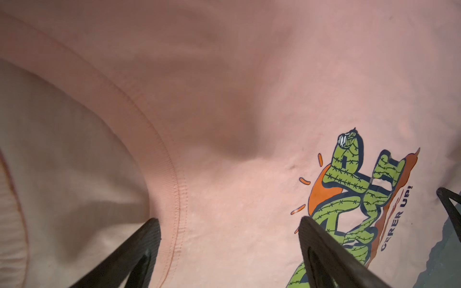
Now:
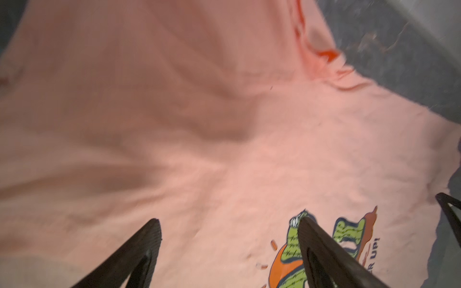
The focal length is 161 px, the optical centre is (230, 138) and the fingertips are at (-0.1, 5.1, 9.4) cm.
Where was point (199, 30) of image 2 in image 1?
out of view
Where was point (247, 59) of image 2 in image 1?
out of view
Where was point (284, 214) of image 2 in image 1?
[335, 127]
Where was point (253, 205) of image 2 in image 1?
[306, 103]
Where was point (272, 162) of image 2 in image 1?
[334, 52]
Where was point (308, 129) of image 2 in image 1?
[378, 19]
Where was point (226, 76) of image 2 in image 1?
out of view
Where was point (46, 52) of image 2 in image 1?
out of view
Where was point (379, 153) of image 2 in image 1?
[437, 84]
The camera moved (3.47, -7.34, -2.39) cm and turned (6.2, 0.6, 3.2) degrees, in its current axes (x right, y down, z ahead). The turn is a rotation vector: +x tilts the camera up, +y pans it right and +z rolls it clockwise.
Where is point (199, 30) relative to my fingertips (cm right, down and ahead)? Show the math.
Same point in image 1: out of view, so can't triangulate
Estimated depth ~ 11.3 cm
Right of the camera ~ -2.2 cm
Down from the camera ~ -7.1 cm
Offset = (right, down, depth) - fingertips = (-2.2, -7.1, 11.3) - (-0.1, 5.1, 9.4) = (-2.1, -12.2, 1.9) cm
Is that point where the fingertips would close? no
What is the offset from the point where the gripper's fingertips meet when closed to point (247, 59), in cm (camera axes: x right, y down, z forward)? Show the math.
Same point in image 1: out of view, so can't triangulate
Estimated depth ~ 13.0 cm
Right of the camera ~ 1.4 cm
Down from the camera ~ -5.9 cm
Offset = (right, down, depth) - fingertips = (1.4, -5.9, 13.0) - (-0.1, 5.1, 9.4) = (1.5, -11.0, 3.6) cm
Is that point where the fingertips would close? no
